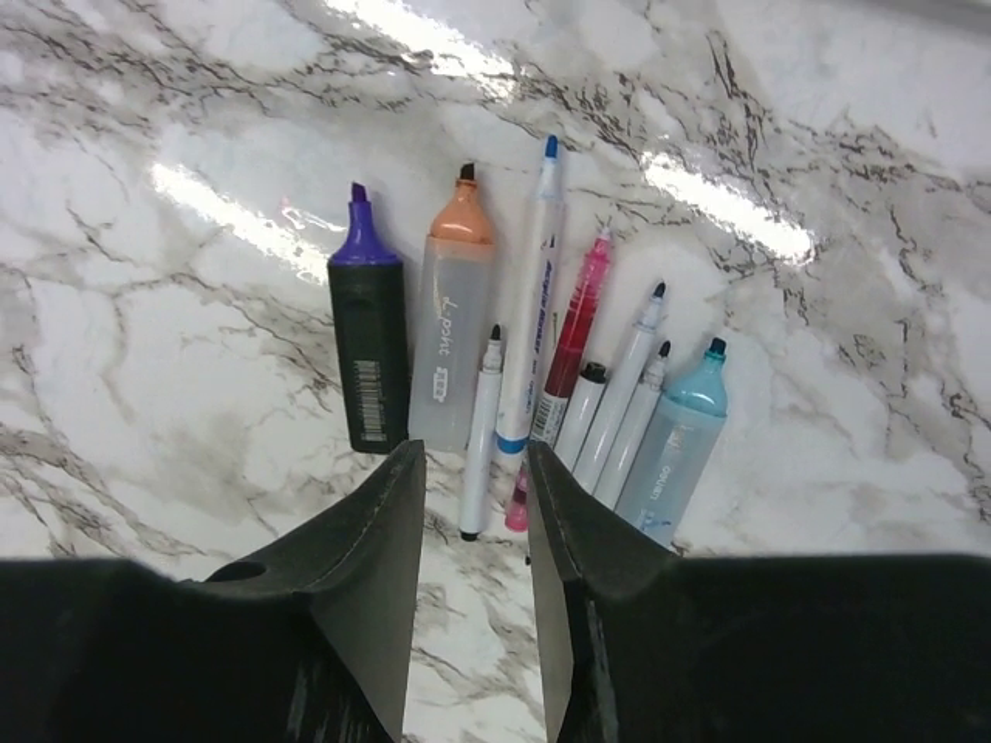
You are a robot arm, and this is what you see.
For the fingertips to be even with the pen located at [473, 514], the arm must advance 32 millimetres.
